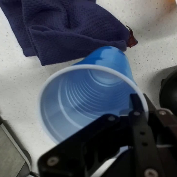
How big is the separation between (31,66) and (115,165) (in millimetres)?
360

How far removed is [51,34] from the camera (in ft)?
0.964

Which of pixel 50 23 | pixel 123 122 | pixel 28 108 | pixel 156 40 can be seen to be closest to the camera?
pixel 123 122

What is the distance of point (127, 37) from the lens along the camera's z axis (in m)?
0.321

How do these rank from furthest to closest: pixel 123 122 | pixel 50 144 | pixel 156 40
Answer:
pixel 50 144, pixel 156 40, pixel 123 122

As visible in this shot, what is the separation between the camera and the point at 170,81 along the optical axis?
315 millimetres

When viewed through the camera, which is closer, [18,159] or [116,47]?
[116,47]

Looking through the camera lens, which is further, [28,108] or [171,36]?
[28,108]

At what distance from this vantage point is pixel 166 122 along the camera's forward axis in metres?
0.110

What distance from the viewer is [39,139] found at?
516mm

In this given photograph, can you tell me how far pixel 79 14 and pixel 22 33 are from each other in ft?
0.408

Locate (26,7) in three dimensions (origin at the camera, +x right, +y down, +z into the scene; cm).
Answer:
(-9.6, -12.6, 29.1)

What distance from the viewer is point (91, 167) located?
10.4 centimetres

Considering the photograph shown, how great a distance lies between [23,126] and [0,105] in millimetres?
81

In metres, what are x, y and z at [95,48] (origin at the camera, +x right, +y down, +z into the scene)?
(0.012, -0.067, 0.302)

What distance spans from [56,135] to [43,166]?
8.3 cm

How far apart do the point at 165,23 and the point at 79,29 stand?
15.9 centimetres

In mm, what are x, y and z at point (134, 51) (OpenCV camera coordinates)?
(92, -75, 355)

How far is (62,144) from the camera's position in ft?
0.326

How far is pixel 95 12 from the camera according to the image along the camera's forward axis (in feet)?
0.996

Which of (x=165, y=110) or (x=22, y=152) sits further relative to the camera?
(x=22, y=152)

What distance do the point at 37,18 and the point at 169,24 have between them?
23.4 cm

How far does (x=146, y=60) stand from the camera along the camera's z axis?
1.183 feet
